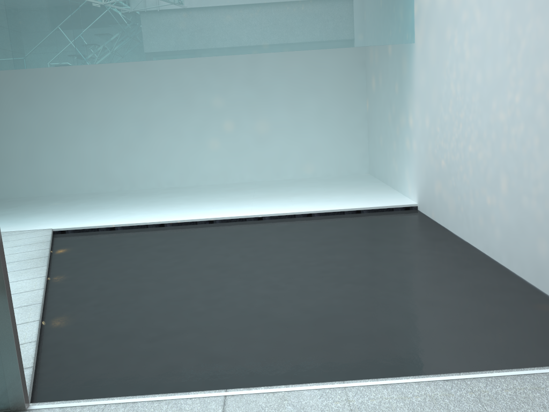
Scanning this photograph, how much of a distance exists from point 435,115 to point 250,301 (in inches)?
96.0

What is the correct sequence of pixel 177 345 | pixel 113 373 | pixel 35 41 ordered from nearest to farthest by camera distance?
pixel 113 373 → pixel 177 345 → pixel 35 41

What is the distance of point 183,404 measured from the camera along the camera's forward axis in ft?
5.69

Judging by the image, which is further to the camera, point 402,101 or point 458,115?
point 402,101

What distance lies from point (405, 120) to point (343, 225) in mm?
1445

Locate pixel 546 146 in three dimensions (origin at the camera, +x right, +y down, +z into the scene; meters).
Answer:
(1.44, -0.23, 2.52)

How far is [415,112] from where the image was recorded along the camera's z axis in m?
4.68

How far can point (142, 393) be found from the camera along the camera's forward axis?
192 centimetres

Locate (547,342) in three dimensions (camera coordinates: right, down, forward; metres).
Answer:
(1.21, 0.68, 2.10)

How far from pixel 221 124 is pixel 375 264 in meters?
4.20

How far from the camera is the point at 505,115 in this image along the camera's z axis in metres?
2.93

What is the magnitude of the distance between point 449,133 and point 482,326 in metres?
1.97

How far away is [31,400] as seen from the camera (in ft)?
6.32

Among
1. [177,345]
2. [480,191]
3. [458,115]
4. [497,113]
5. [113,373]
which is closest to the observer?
[113,373]

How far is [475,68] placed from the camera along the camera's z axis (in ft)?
10.8

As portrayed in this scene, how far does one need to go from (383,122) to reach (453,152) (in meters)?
2.29

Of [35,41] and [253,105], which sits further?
[253,105]

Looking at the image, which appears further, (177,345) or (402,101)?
(402,101)

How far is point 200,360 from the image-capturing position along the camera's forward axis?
215cm

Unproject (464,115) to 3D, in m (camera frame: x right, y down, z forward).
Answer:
(1.41, -0.55, 3.53)

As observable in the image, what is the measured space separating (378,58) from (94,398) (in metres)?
5.27

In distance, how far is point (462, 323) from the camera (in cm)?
233

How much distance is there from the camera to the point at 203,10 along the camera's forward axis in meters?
4.48
